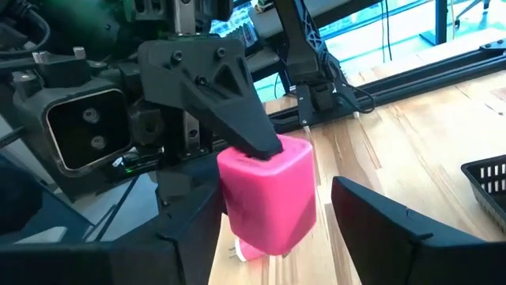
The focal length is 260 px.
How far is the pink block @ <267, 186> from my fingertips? The gap is 20 millimeters.
